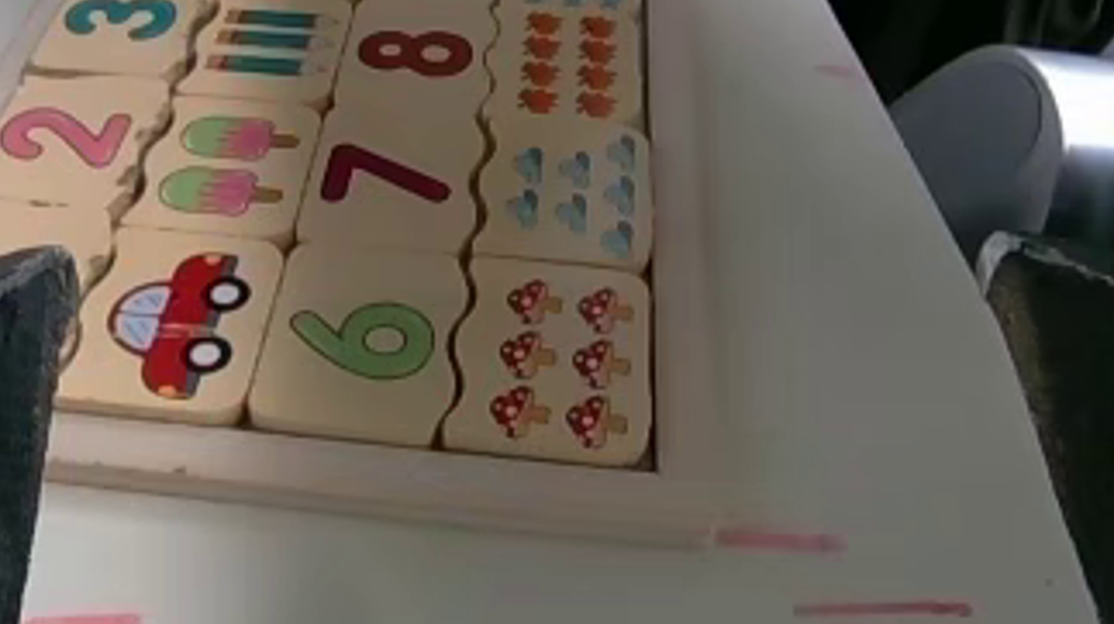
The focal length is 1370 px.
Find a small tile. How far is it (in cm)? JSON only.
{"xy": [563, 184], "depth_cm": 22.7}
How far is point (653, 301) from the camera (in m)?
0.209
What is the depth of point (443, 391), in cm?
19.0
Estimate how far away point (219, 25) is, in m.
0.262
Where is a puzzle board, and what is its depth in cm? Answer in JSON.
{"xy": [325, 380], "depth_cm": 19.1}
